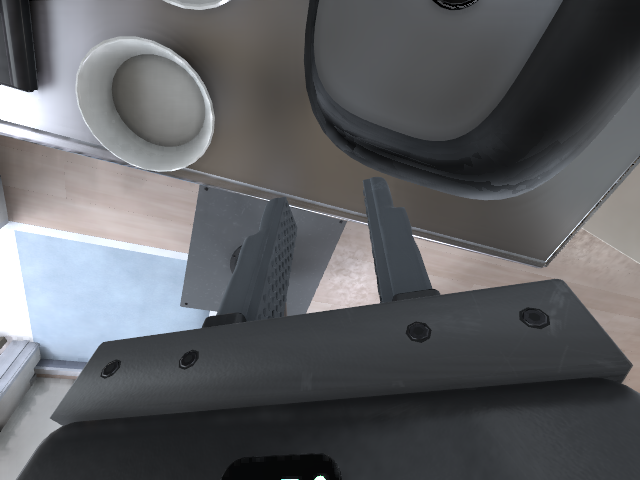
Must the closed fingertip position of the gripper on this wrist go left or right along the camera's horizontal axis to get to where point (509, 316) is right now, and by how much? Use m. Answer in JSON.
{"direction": "right", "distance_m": 0.032}

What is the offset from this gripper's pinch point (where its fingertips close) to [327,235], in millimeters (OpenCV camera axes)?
(21, 2, 875)

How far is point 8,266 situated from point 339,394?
1.840 meters

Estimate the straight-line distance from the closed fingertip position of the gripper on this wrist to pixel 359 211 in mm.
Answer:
204

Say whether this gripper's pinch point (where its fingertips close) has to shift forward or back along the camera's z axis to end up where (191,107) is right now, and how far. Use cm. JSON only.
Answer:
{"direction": "forward", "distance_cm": 10.7}

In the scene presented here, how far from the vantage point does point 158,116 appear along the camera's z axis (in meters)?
0.261

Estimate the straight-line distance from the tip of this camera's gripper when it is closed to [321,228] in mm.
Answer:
857

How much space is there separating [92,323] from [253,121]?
1749 mm

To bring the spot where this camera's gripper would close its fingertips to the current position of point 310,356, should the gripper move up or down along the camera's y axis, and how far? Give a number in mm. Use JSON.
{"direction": "down", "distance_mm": 41}

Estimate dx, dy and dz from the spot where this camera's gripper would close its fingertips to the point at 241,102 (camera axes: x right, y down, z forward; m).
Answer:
(-0.074, -0.104, 0.121)

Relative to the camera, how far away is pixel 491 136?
0.454 metres

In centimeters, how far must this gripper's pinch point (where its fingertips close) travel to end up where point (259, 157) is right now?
17.5

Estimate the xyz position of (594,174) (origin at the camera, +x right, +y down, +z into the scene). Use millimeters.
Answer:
(329, -78, 371)

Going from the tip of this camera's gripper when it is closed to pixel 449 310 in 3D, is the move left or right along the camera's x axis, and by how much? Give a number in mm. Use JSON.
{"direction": "right", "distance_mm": 22}

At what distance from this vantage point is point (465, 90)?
44.5 centimetres

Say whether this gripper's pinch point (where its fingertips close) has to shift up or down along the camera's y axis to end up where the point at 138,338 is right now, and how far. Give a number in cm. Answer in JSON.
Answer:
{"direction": "down", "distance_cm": 4.3}

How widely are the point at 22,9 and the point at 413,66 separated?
1.302 feet

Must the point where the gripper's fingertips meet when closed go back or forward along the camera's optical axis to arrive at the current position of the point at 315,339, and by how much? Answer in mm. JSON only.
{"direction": "back", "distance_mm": 88}

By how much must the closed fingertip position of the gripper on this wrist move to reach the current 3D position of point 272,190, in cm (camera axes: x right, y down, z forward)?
(-5.4, -3.4, 17.1)

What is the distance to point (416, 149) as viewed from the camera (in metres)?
0.453
